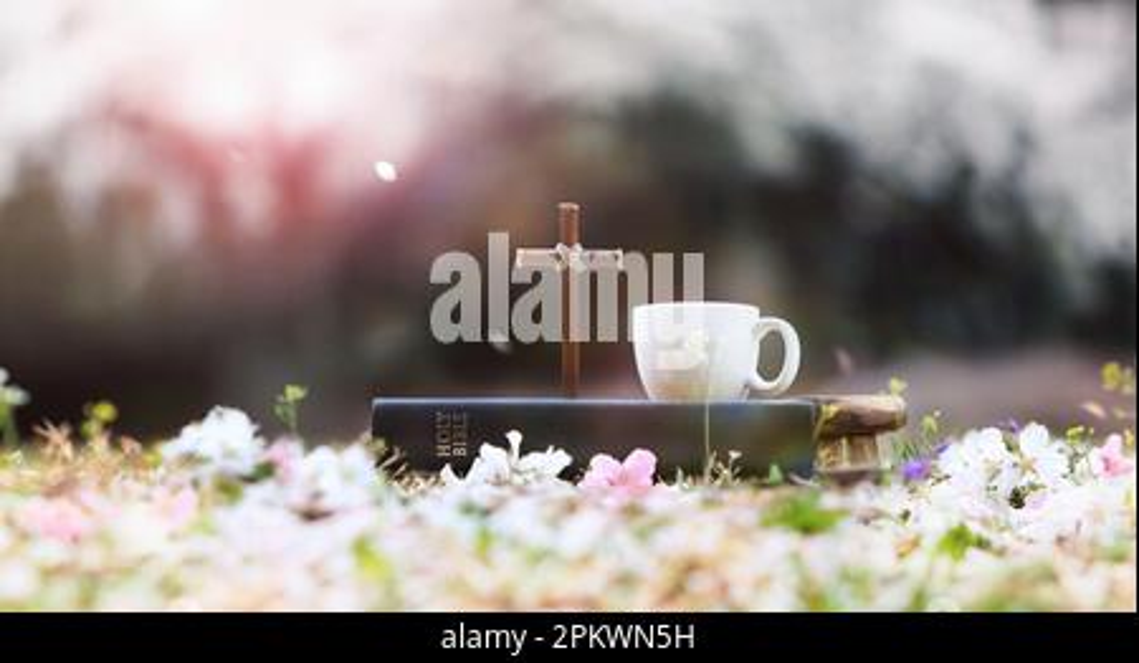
Q1. Measure the white mug at (707, 350) for me, longest side. I need it in mm.
A1. 91 mm.

Q2. Measure the hardcover book at (596, 428) for me, longest side. I need it in mm.
A2. 235 mm.

Q3. Measure the wooden cross at (568, 264) for me, longest side. I need it in mm.
A3. 109 mm.

Q4. Estimate depth: the hardcover book at (596, 428). I need it in mm.
A4. 1102 mm.

